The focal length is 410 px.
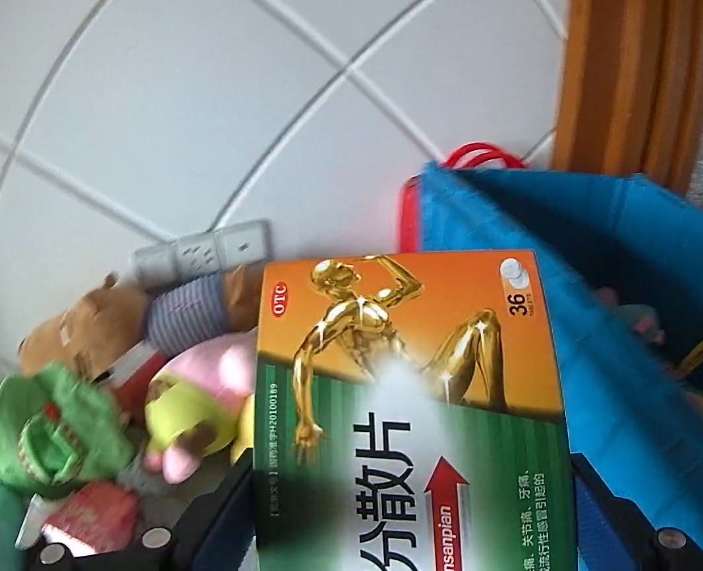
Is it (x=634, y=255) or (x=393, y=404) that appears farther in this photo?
(x=634, y=255)

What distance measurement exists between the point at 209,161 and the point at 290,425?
0.631m

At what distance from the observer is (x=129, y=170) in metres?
0.590

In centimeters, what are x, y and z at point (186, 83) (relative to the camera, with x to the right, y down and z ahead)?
(-27.2, -32.9, 55.8)

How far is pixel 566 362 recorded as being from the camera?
0.234 metres

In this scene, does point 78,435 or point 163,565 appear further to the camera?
point 78,435

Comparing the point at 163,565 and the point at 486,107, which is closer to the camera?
the point at 163,565

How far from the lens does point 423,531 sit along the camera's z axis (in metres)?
0.082

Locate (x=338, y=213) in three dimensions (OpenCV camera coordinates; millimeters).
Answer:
(-26, -136, 751)

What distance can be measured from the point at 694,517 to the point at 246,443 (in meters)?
0.427

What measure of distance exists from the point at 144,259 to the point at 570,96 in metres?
0.853

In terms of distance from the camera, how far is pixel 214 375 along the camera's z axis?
0.422 metres

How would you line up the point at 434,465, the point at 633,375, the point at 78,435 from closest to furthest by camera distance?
1. the point at 434,465
2. the point at 633,375
3. the point at 78,435

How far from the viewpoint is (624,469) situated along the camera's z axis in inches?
6.88

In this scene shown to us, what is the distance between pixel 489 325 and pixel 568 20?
2.716 feet

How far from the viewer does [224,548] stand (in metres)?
0.074

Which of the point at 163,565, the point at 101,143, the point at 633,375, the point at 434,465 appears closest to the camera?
the point at 163,565

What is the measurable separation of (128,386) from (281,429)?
1.552ft

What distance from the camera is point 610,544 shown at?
0.060m

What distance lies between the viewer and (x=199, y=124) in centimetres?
59.9

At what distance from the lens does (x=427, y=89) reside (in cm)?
68.0

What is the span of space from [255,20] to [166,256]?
42.6 cm

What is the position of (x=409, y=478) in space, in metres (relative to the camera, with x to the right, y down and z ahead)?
(0.013, 0.046, 0.089)
